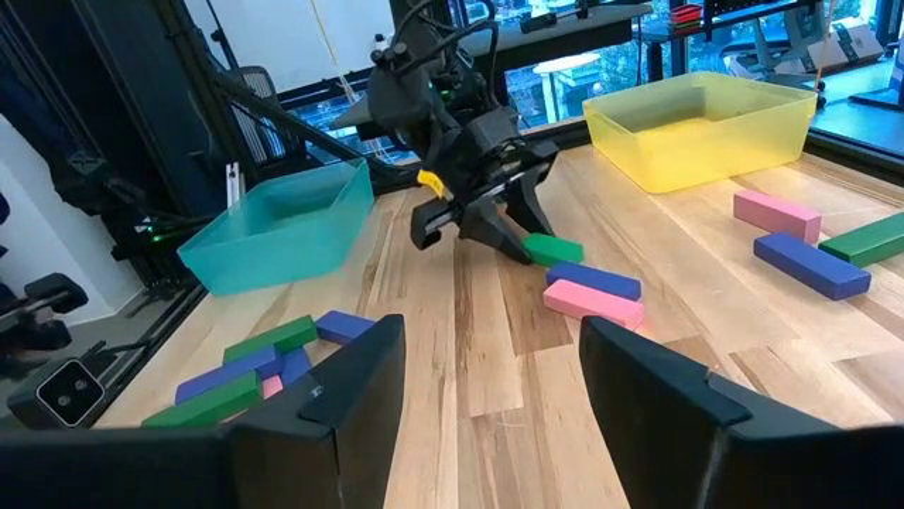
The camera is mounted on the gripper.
If a marble started at the pink block at pixel column 773, row 214 and rolled straight toward the right edge of the photo, would it cross the photo's centre line? no
Would someone who claims the purple-blue block at pixel column 262, row 361 lies left of the image centre be mistaken? no
Which side of the pink block at pixel column 773, row 214, right or left from the camera's view, can a gripper come in from sideways with no risk of bumping the purple-blue block at pixel column 262, row 361? right
Cropping slivers off the image's upper edge, which object is lost sooner, the pink block at pixel column 773, row 214 or the purple-blue block at pixel column 262, row 361? the pink block
If a horizontal line swept down the image from its top edge, which would it touch first, the purple-blue block at pixel column 262, row 361 or the blue block at pixel column 839, row 280? the blue block
